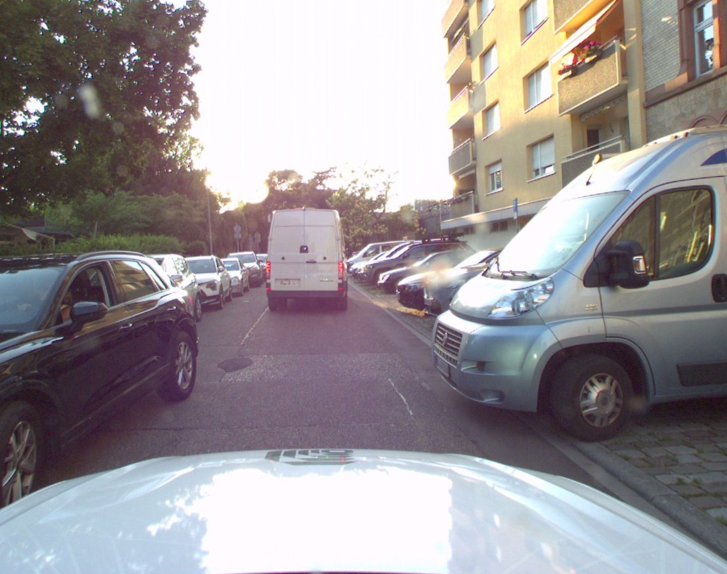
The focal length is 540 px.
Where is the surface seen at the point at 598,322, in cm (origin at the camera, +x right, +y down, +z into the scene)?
(183, 26, 459)

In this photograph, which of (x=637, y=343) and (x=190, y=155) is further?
(x=190, y=155)

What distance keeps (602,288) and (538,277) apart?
0.47 m

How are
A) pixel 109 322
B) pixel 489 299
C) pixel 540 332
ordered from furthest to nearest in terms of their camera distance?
pixel 489 299, pixel 540 332, pixel 109 322

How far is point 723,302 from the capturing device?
465 centimetres

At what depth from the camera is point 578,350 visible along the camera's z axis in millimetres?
4948

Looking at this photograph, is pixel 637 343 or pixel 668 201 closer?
pixel 637 343

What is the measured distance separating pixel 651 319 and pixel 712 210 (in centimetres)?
95

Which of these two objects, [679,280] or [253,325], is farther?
[253,325]

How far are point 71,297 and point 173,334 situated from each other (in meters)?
1.14

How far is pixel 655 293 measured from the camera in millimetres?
4617

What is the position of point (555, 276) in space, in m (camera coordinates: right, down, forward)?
(1.52, -0.10, 4.61)

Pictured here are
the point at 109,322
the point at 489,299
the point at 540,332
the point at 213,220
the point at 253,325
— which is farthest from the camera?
the point at 213,220

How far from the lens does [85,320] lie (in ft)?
12.0

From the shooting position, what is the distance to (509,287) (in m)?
4.98

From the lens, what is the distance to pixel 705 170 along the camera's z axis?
469 centimetres

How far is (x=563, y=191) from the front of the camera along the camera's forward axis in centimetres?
588

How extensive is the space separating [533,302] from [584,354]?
58cm

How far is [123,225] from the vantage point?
96.9ft

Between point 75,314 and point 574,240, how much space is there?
3.98 metres

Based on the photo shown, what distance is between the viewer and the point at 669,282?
15.2 ft

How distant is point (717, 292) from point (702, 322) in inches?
10.2

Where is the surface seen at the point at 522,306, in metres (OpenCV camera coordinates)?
(1.29, 0.15, 4.75)
